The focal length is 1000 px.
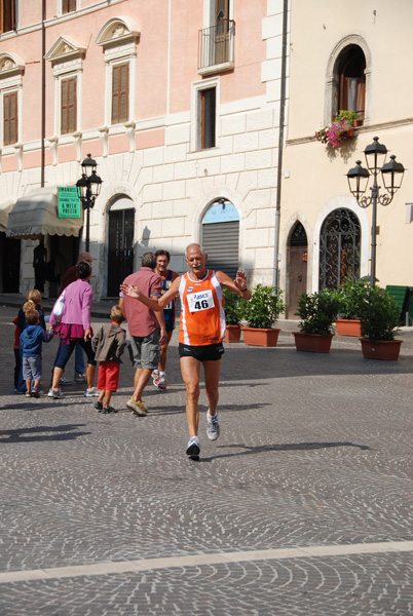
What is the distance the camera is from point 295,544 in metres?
5.20

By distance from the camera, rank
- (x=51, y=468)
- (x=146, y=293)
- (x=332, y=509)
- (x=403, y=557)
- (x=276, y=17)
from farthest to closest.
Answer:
1. (x=276, y=17)
2. (x=146, y=293)
3. (x=51, y=468)
4. (x=332, y=509)
5. (x=403, y=557)

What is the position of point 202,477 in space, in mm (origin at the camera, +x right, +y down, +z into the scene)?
(-25, 1199, 7055)

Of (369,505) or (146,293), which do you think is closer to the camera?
(369,505)

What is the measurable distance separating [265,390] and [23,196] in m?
25.5

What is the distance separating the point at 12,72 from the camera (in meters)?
37.8

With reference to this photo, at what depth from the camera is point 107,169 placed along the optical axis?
1316 inches

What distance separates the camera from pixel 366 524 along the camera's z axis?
18.8 ft

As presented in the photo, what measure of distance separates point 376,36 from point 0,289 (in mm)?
19716

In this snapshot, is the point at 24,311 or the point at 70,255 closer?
the point at 24,311

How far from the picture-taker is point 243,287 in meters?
8.23

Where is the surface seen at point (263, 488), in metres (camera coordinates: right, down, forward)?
(0.38, 1.22, 6.75)

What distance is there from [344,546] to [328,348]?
1343 centimetres

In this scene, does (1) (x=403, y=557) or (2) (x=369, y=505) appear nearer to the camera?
(1) (x=403, y=557)

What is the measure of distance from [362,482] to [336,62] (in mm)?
20548

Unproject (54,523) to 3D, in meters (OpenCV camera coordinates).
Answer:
(-0.85, 1.21, 5.64)

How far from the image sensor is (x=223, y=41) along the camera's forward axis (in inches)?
1152

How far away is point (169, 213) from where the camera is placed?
31188 mm

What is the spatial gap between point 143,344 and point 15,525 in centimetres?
524

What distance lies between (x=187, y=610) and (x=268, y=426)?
219 inches

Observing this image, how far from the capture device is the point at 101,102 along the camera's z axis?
3375cm

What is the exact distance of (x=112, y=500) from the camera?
6.24 meters

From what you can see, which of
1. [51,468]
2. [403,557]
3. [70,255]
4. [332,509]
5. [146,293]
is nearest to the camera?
[403,557]
